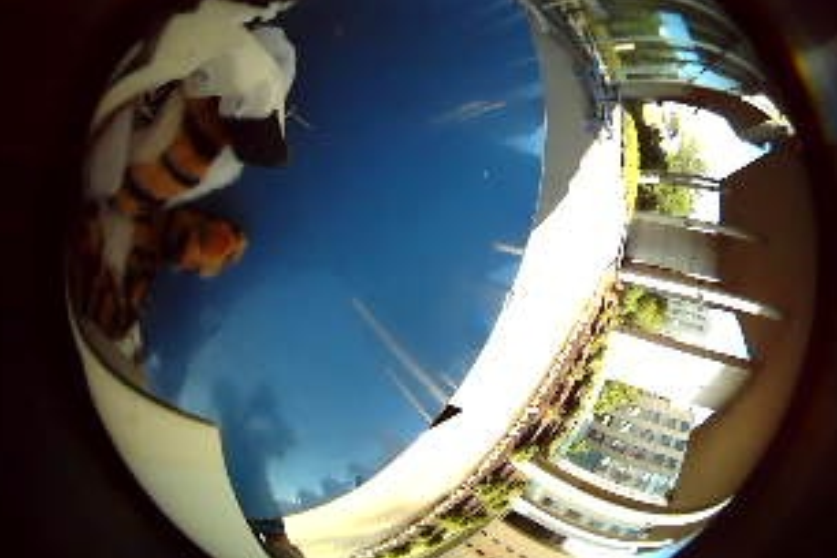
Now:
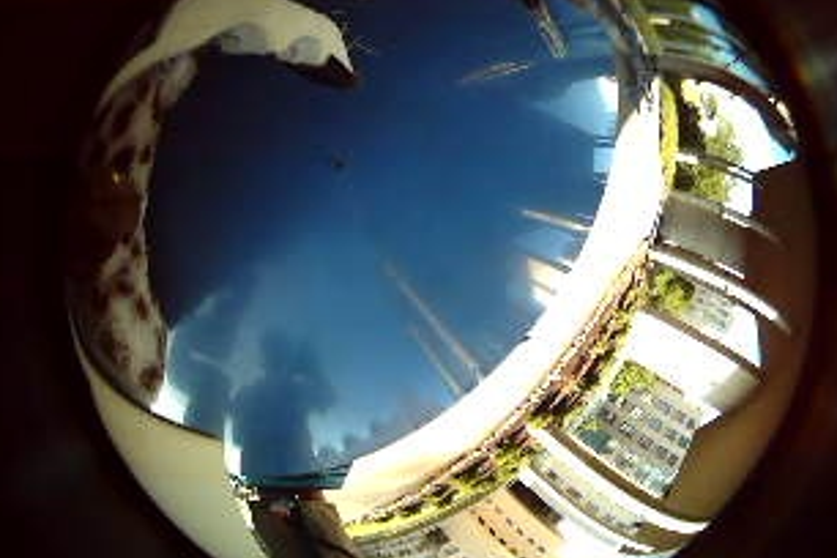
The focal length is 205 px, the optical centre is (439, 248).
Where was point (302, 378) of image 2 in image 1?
moved
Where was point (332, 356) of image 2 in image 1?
moved
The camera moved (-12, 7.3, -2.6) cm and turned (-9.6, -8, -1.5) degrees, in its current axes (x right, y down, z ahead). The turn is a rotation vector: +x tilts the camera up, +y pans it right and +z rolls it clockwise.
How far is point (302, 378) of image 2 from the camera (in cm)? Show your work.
Same point in image 1: it moved, so can't triangulate
Depth by eye ≈ 10.1 cm
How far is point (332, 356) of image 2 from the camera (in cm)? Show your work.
Same point in image 1: it moved, so can't triangulate
Depth by eye ≈ 10.9 cm
